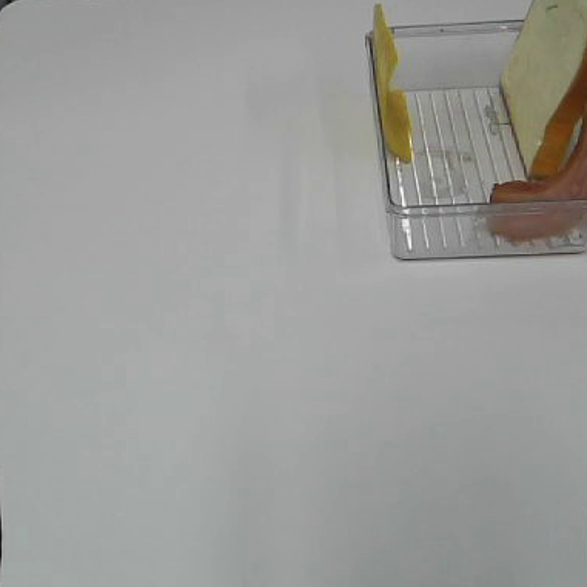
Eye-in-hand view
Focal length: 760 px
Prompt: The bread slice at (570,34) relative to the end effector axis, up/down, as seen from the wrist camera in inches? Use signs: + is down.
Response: -2.2

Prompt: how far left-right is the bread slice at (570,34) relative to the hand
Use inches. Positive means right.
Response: 6.8

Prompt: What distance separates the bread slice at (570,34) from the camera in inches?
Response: 18.4

